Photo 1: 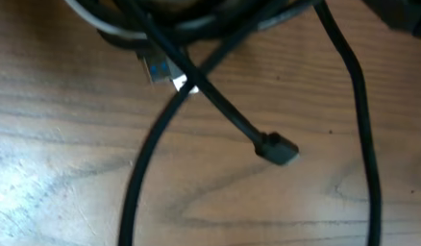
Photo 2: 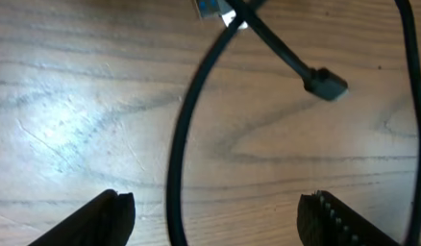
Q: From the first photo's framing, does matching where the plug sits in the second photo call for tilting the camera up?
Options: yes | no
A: no
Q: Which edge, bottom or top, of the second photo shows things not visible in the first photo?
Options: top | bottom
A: bottom
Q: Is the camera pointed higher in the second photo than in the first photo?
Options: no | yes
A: no
